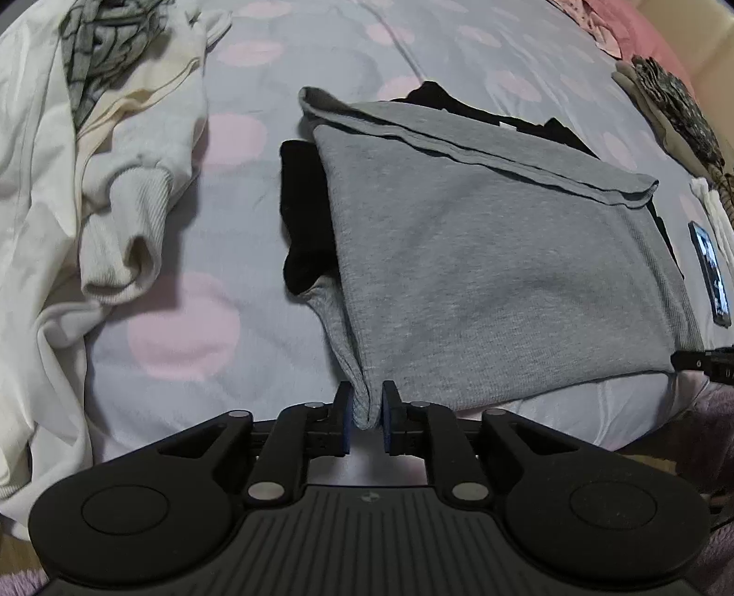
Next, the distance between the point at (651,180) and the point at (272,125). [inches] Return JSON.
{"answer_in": 15.9}

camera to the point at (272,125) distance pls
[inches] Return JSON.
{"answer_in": 9.8}

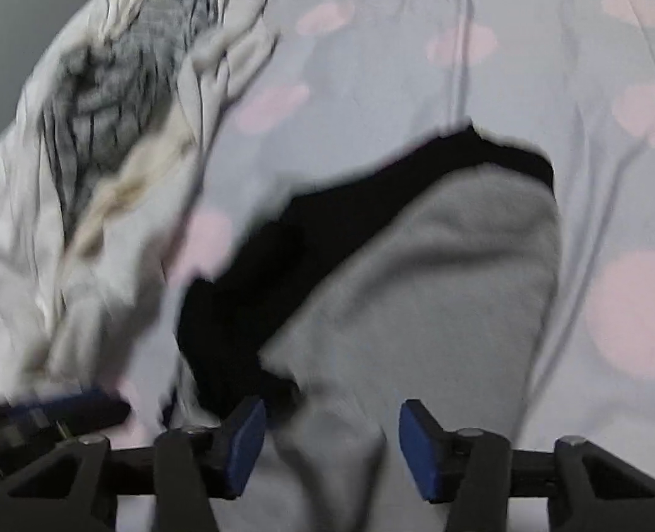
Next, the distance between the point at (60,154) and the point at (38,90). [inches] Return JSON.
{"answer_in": 3.0}

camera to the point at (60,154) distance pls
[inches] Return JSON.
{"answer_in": 14.1}

